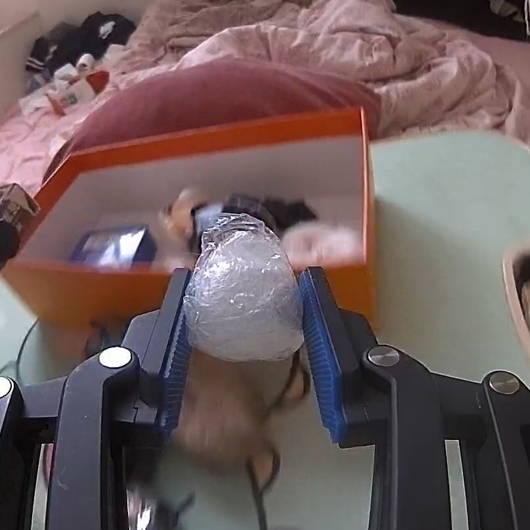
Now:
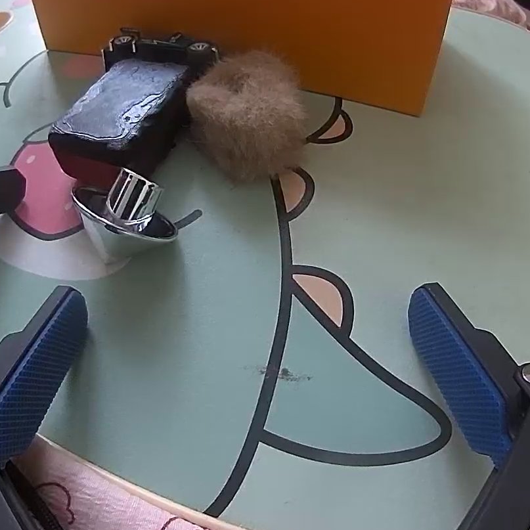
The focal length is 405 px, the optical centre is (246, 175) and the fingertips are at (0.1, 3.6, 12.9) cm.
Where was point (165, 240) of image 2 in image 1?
out of view
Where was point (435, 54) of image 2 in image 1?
[371, 287]
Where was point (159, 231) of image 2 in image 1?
[165, 528]
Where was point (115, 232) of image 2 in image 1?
out of view
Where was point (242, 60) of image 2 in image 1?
[194, 375]
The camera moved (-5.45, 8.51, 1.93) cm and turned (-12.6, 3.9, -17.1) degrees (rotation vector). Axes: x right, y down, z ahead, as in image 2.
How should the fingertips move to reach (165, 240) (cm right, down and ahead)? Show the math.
Same point in image 1: out of view, so can't triangulate
Estimated depth ≈ 12.7 cm
Right of the camera = (x − centre x) × depth / focal length = (165 − 246) × 12.7 / 405 = -2.5 cm
Down from the camera = (y − centre y) × depth / focal length = (240 − 175) × 12.7 / 405 = 2.0 cm
From the fingertips = (right, down, depth) − fingertips = (-2.5, 2.0, 12.7) − (0.1, 3.6, 12.9) = (-2.6, -1.6, -0.2) cm
If I closed now, would that point be between the fingertips? maybe
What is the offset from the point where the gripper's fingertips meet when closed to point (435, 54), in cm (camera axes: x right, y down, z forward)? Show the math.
Same point in image 1: (371, 287)
Lens distortion: too large to triangulate
Estimated depth ≈ 15.8 cm
Right of the camera ≈ 8.2 cm
Down from the camera ≈ -5.3 cm
From the fingertips = (right, down, depth) − fingertips = (8.2, -5.3, 15.8) − (0.1, 3.6, 12.9) = (8.1, -8.9, 2.9) cm
If I closed now, would that point be between the fingertips? no
